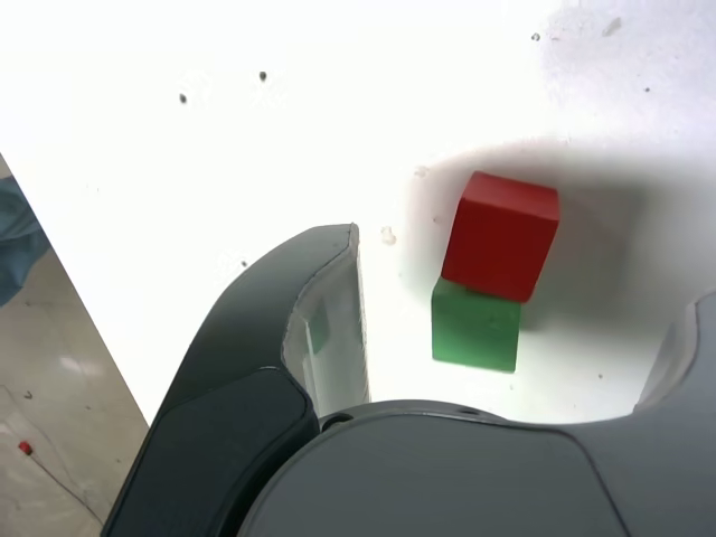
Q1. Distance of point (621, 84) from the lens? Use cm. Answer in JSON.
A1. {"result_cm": 17.5}

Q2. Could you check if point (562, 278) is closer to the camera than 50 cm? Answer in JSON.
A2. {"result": true}

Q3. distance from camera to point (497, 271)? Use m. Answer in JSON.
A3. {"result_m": 0.188}

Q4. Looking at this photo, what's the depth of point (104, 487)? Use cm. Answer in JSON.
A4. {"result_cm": 258.0}

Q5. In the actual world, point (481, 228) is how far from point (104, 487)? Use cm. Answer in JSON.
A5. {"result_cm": 314.3}

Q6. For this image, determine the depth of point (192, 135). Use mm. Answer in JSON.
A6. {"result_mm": 267}

